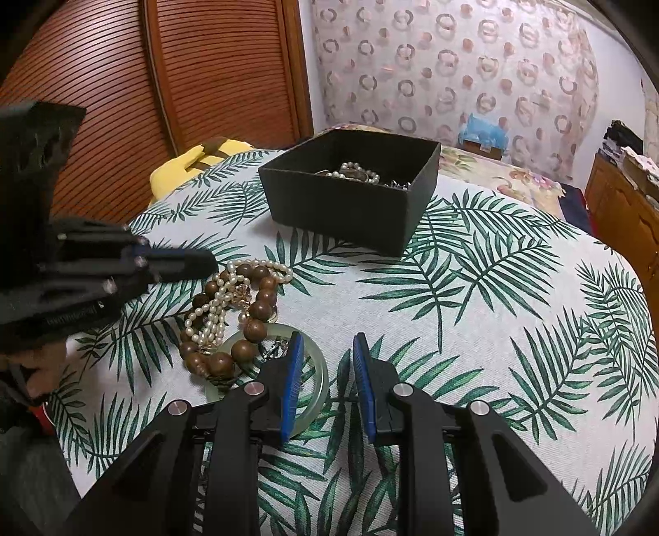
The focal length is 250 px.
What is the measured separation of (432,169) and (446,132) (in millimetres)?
1923

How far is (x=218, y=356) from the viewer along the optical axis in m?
0.121

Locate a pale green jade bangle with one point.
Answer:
(319,386)

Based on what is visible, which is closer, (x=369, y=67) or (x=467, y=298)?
(x=467, y=298)

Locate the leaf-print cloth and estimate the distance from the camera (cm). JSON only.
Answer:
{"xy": [494, 309], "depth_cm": 14.3}

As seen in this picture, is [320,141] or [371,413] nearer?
[371,413]

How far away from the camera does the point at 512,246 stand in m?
0.180

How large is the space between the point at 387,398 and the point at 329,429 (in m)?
0.052

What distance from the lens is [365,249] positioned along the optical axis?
0.642 ft

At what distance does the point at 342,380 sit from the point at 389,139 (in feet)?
0.769

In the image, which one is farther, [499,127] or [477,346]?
[499,127]

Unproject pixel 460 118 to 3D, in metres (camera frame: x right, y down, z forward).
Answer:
(1.000, -1.209, 1.445)

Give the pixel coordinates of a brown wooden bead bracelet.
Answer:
(255, 307)

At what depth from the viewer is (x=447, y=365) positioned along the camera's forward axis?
4.91 inches

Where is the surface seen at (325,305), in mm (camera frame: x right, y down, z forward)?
(-2, 17, 163)

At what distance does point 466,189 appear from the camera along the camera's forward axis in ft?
0.800

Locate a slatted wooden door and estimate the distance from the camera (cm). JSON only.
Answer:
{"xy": [206, 83], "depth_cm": 66.7}

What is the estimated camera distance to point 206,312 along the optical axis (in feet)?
0.525

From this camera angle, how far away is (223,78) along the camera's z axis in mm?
718

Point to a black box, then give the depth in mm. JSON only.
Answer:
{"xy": [350, 206], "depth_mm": 173}

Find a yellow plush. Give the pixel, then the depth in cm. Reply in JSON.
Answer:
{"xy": [194, 165], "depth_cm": 59.3}

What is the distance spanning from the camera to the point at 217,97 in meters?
0.743

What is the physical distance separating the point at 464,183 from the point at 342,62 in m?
2.093
